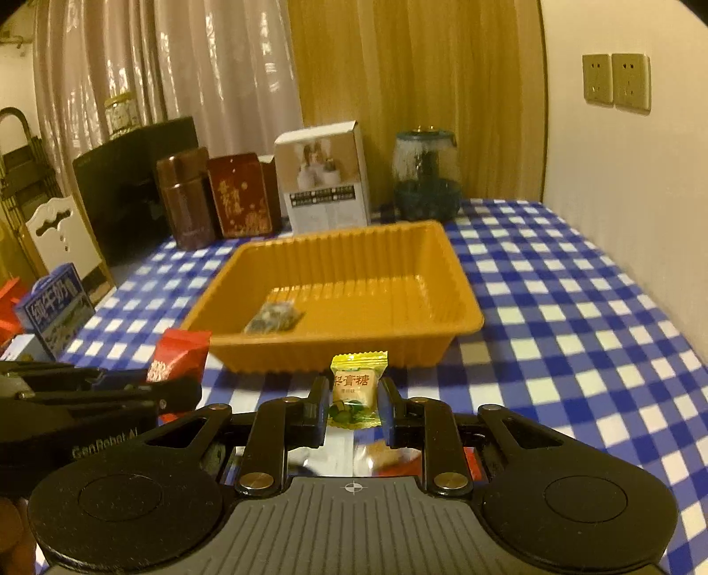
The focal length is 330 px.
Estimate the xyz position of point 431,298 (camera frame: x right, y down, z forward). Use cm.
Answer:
(9.1, -0.9, 37.9)

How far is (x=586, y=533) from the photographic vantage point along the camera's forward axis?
0.035 m

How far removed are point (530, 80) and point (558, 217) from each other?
0.297 m

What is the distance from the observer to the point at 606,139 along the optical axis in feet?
1.203

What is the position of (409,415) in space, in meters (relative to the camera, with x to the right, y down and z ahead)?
(0.017, 0.033, 0.095)

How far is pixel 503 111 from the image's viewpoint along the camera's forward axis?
0.537 metres

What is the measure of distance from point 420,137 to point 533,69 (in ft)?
1.093

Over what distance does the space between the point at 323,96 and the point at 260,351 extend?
1.685 feet

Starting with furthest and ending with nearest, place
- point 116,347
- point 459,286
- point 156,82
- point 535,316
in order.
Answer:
point 156,82, point 116,347, point 535,316, point 459,286

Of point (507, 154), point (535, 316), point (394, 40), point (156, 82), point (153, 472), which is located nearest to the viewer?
point (153, 472)

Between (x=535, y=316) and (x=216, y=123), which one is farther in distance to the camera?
(x=216, y=123)

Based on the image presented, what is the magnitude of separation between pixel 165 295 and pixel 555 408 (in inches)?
21.21

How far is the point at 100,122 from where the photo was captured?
1.197 m

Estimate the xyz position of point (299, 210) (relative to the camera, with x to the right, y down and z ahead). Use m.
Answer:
(-0.092, -0.164, 0.545)

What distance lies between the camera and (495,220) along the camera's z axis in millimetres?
567

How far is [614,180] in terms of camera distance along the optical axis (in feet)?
1.229

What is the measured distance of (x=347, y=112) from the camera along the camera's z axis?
0.561m

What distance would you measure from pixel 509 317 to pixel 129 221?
954mm

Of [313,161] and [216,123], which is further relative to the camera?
[216,123]

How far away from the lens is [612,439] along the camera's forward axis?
7.68 inches

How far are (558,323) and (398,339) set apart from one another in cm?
21.1

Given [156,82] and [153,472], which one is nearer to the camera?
[153,472]

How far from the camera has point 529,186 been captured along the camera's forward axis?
2.057 ft
